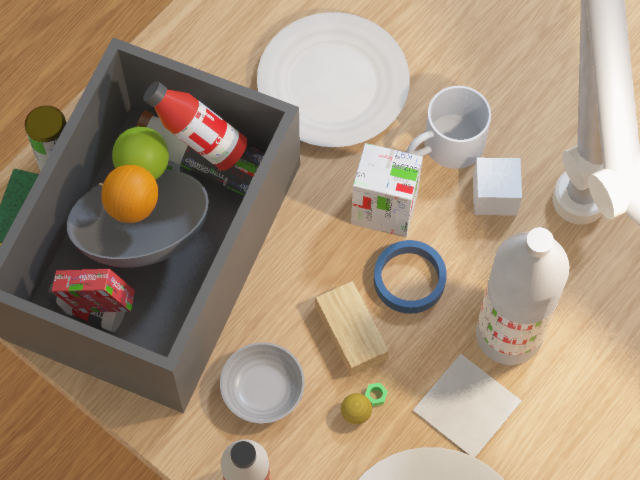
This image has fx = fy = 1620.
[INFO] distance from the mug at (455, 128) to the cube at (497, 186): 0.13m
[INFO] range to the cube at (497, 186): 2.12m
[INFO] depth of the plate at (336, 77): 2.25m
[INFO] depth reading for the box at (93, 290): 1.99m
[INFO] distance from camera to the mug at (455, 128): 2.22m
[INFO] the surface at (470, 153) vs the surface at (550, 268) nearer: the surface at (550, 268)
[INFO] relative depth the surface at (6, 18) wrt the surface at (521, 238): 1.32m
[INFO] Distance (the surface at (554, 272), the plate at (336, 77)): 0.53m
